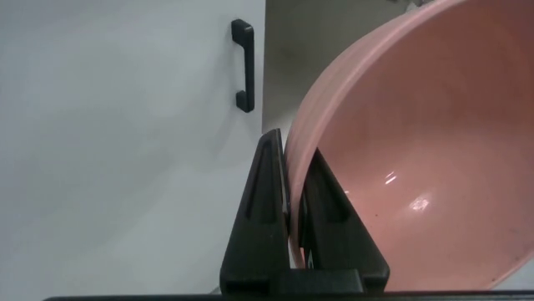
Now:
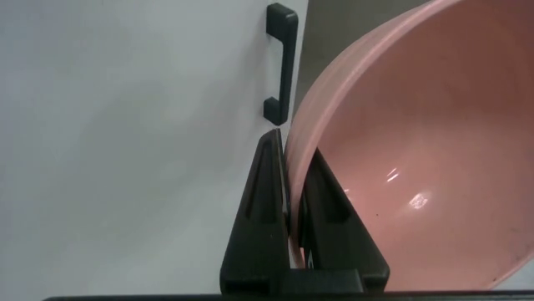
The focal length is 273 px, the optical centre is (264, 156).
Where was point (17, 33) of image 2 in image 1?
[62, 44]
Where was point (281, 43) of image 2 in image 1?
[242, 48]
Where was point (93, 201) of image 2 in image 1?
[103, 165]
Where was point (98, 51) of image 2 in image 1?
[109, 55]
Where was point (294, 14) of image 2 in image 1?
[250, 27]
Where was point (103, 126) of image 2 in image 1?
[111, 107]
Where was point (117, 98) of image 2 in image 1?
[121, 87]
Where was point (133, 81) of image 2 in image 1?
[133, 75]
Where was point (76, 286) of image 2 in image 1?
[88, 238]
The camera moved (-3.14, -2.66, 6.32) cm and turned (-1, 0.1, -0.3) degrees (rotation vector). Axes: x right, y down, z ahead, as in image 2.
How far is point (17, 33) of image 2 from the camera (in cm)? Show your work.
Same point in image 1: (62, 44)
Lens distortion: small
With the camera's turn undone = (62, 44) rotated by (1, -0.1, 0.3) degrees = (60, 37)
Shift in x = 60 - 17 = 43 px
Pixels from centre = 60 - 264 = -204 px
Depth = (focal length · move right - pixels from centre · move ahead) / shift = (273 · (-3.14) - (-204) · 6.32) / 43 = (-857.22 - (-1289.28)) / 43 = 432.06 / 43 = 10.0 cm
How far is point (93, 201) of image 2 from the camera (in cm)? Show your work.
Same point in image 1: (103, 165)
Lens distortion: small
With the camera's turn undone = (103, 165) rotated by (1, -0.1, 0.3) degrees = (102, 159)
Shift in y = 159 - 201 = -42 px
Pixels from centre = 159 - 156 = 3 px
Depth = (focal length · move down - pixels from centre · move ahead) / shift = (273 · (-2.66) - 3 · 6.32) / (-42) = (-726.18 - 18.96) / (-42) = -745.14 / (-42) = 17.7 cm
